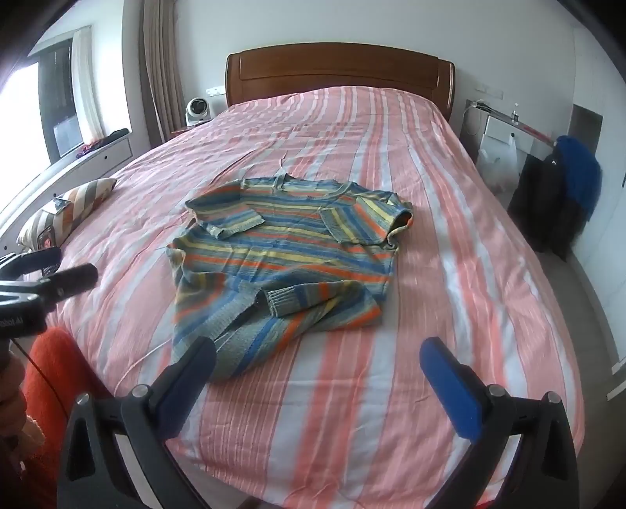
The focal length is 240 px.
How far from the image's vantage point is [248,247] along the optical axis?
1.157 feet

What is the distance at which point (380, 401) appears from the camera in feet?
0.666

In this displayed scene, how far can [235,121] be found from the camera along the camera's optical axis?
1.177 metres

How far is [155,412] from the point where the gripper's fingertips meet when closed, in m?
0.093

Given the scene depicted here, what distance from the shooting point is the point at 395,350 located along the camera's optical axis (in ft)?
0.784

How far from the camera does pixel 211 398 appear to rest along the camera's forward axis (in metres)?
0.203

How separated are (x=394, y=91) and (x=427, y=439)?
1716 millimetres

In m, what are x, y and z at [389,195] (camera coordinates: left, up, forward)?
(-0.156, 0.149, 0.475)

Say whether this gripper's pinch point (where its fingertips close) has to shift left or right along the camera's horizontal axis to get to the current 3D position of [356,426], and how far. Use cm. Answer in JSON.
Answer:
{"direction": "right", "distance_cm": 3.8}

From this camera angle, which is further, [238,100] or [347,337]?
[238,100]

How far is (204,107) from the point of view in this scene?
1.693 meters

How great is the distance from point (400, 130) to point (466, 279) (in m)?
1.024

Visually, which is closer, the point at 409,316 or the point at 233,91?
the point at 409,316

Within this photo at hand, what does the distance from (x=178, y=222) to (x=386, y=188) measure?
45.4 centimetres

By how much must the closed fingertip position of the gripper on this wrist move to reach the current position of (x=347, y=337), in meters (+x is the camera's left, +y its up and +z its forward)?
(-0.034, -0.040, 0.121)

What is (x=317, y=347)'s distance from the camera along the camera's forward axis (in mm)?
242

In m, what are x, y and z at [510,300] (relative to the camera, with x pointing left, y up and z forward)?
(-0.301, -0.052, 0.277)

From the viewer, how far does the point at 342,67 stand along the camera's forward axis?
1289 millimetres

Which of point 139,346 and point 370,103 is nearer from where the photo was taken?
point 139,346

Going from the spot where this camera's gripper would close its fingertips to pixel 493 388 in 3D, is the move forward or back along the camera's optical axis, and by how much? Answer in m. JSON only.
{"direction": "back", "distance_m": 0.070}

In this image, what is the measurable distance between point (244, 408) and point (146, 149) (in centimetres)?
258.1

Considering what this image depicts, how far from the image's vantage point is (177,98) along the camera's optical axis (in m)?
1.659

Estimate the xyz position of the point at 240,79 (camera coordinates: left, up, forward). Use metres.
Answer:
(0.622, 1.544, 1.467)

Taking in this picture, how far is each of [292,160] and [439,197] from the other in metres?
0.408

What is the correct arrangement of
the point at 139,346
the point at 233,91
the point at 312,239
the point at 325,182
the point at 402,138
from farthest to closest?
1. the point at 233,91
2. the point at 402,138
3. the point at 325,182
4. the point at 312,239
5. the point at 139,346

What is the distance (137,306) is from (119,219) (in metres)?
0.334

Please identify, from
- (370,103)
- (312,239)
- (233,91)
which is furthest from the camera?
(233,91)
